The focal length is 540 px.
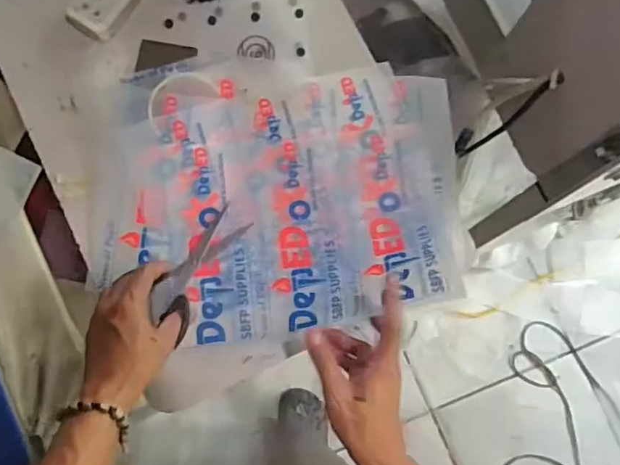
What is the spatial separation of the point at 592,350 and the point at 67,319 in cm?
127.8

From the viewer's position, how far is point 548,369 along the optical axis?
1.363 meters

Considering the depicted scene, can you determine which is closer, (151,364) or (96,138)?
(151,364)

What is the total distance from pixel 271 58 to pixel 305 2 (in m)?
0.077

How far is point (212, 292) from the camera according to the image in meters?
0.590

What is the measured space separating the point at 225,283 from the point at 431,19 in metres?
0.789

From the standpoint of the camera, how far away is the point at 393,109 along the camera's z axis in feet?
2.185

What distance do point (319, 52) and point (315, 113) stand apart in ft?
0.252

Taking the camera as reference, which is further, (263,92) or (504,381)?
(504,381)

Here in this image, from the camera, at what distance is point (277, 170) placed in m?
0.630

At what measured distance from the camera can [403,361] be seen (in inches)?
51.40

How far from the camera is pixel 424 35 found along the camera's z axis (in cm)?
115.3

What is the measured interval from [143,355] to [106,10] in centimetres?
41.4

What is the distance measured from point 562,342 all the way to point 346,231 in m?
0.998

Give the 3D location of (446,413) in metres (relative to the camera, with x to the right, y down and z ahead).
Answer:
(0.320, 0.437, 1.290)

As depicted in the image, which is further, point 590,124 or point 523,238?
point 523,238

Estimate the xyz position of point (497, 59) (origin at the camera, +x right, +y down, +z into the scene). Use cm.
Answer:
(22.0, -20.1, 70.6)

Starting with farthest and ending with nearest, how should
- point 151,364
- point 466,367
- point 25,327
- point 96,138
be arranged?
point 466,367
point 96,138
point 25,327
point 151,364

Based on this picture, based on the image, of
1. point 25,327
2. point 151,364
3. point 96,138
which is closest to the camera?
point 151,364

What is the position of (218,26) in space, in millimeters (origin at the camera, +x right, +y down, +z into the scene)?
(-113, -240, 665)

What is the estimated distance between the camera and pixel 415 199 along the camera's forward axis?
0.631 m

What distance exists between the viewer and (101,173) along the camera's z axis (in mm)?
612

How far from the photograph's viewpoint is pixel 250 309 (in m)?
0.586
